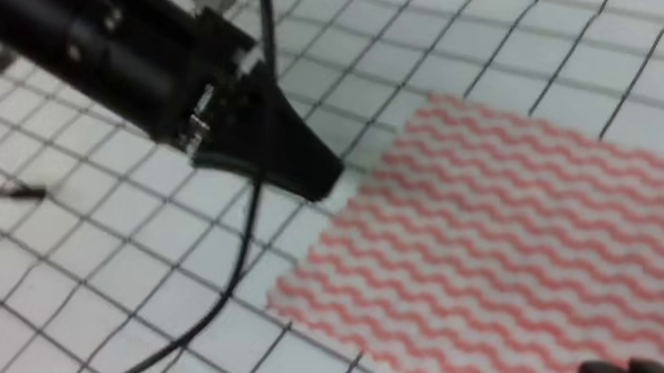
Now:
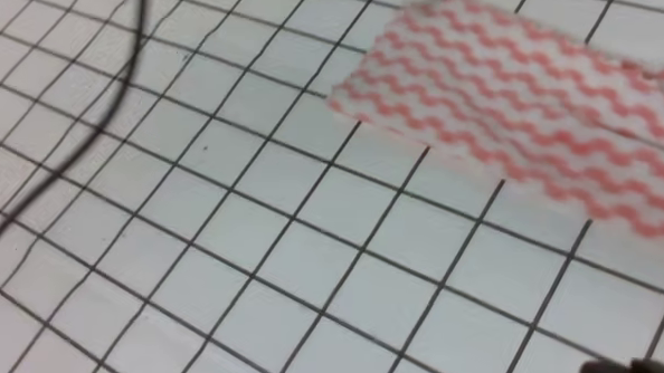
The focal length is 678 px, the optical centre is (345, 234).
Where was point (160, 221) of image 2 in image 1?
[199, 274]
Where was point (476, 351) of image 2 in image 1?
out of view
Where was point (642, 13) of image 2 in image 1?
[655, 106]
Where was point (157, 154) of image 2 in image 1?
[198, 212]
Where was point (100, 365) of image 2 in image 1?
out of view
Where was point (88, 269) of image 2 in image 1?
[129, 317]
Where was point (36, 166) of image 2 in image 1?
[81, 218]
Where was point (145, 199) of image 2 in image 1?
[186, 253]
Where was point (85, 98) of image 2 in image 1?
[132, 158]
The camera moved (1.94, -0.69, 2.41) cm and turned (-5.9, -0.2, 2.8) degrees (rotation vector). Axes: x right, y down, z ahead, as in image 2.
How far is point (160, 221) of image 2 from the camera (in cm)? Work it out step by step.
Match in image 1: (199, 274)
Lens distortion: small
Without the rotation = (199, 274) rotated by (5.9, 0.2, -2.8) degrees = (202, 211)
Shift in x = 202 - 160 = 42 px
Pixels from centre = 202 - 345 = -143 px
Depth = (focal length * move right - pixels from centre * move ahead) / shift = (678 * 1.94 - (-143) * 2.41) / 42 = (1315.32 - (-344.63)) / 42 = 1659.95 / 42 = 39.5 cm
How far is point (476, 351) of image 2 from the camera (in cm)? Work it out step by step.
Match in image 1: out of view, so can't triangulate
Depth ~ 30.9 cm
